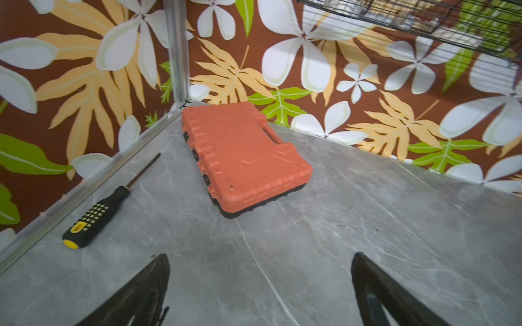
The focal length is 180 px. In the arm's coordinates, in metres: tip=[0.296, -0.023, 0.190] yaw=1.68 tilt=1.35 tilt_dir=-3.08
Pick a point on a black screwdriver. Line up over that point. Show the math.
Black screwdriver: at (96, 214)
Where the gripper would land: below the image
Offset right in the image ≈ -0.193 m
Offset up in the image ≈ 0.108 m
Image right, in the arm's axes = (cos(yaw), sin(yaw)) = (cos(1.68), sin(1.68)) = (-0.109, 0.994)
Image up, in the arm's axes = (-sin(yaw), cos(yaw)) = (-0.994, -0.109)
Move = offset right · image right + offset up · image up = -0.193 · (-0.109, 0.994) + 0.108 · (-0.994, -0.109) = (-0.086, -0.204) m
New position = tip + move = (0.296, -0.023) + (-0.086, -0.204) = (0.210, -0.227) m
Distance to move = √((-0.086)² + (-0.204)²) = 0.221 m
Lined up before moving (within 0.02 m)? 0.221 ≥ 0.02, so no
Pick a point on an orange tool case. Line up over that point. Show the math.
Orange tool case: at (242, 157)
Where the gripper would land: below the image
Offset right in the image ≈ -0.006 m
Offset up in the image ≈ 0.222 m
Image right, in the arm's axes = (cos(yaw), sin(yaw)) = (cos(1.68), sin(1.68)) = (-0.109, 0.994)
Image up, in the arm's axes = (-sin(yaw), cos(yaw)) = (-0.994, -0.109)
Move = offset right · image right + offset up · image up = -0.006 · (-0.109, 0.994) + 0.222 · (-0.994, -0.109) = (-0.220, -0.030) m
New position = tip + move = (0.296, -0.023) + (-0.220, -0.030) = (0.076, -0.053) m
Distance to move = √((-0.220)² + (-0.030)²) = 0.222 m
Lined up before moving (within 0.02 m)? 0.222 ≥ 0.02, so no
